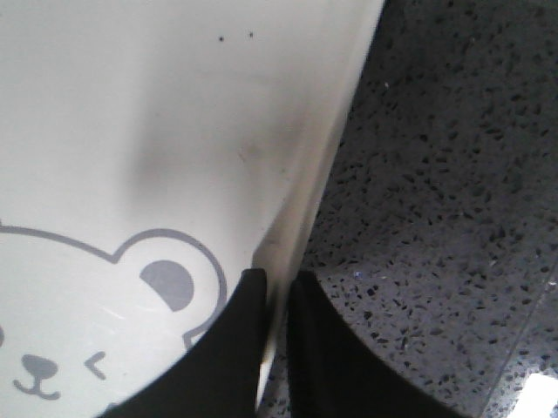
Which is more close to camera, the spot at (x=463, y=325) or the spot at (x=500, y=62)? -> spot at (x=500, y=62)
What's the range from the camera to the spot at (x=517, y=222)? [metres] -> 0.134
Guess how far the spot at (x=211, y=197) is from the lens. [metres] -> 0.134
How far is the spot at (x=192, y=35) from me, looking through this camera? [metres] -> 0.125
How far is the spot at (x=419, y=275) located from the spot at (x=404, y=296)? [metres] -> 0.009
